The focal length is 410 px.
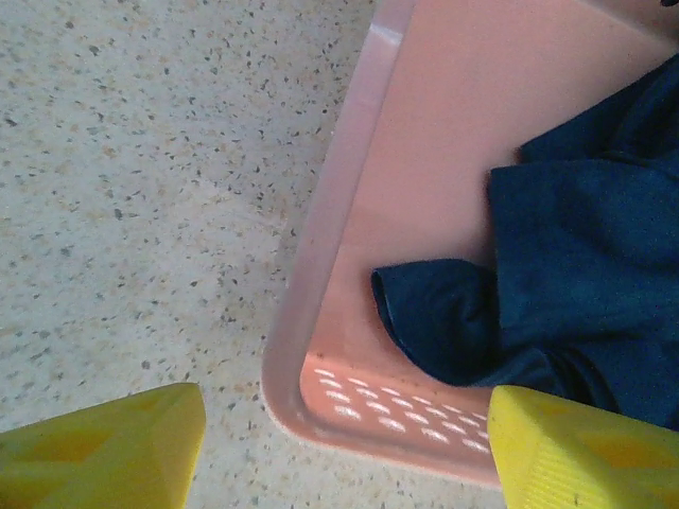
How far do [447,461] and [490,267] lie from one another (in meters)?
0.118

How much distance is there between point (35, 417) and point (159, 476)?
13.4cm

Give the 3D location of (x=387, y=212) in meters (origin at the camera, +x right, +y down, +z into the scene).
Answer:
(0.024, -0.020, 0.203)

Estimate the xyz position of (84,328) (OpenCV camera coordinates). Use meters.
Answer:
(-0.108, 0.031, 0.173)

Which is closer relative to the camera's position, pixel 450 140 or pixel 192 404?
pixel 192 404

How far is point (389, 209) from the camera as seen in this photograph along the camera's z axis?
0.203m

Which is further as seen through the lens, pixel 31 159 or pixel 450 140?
pixel 450 140

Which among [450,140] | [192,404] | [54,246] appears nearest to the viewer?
[192,404]

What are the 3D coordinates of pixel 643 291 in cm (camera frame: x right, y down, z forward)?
(12.7, 1.5, 17.0)

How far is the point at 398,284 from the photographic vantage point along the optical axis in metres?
0.188

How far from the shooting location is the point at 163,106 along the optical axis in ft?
0.607

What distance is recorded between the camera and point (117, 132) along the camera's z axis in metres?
0.180

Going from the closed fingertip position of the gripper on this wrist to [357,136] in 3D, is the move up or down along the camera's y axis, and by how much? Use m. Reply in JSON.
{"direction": "up", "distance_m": 0.068}

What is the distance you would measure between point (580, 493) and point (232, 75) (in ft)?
0.645

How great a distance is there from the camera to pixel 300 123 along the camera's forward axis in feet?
0.646

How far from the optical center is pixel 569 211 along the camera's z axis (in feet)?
0.609

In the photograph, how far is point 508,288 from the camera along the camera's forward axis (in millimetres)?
180

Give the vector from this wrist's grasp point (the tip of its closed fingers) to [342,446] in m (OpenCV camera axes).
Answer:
(-0.001, 0.017, 0.016)

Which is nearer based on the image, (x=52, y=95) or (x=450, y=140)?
(x=52, y=95)

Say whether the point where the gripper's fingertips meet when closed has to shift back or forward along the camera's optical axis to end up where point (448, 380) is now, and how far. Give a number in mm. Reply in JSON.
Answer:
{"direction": "forward", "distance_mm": 86}

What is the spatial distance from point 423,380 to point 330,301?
0.060 m

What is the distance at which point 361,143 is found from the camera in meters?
0.119

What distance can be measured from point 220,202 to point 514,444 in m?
0.151

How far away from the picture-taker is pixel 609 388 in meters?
0.162

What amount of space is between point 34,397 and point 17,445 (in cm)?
13.1

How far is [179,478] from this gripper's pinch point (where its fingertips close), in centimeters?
3.7

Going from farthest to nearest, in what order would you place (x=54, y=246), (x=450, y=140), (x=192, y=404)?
(x=450, y=140)
(x=54, y=246)
(x=192, y=404)
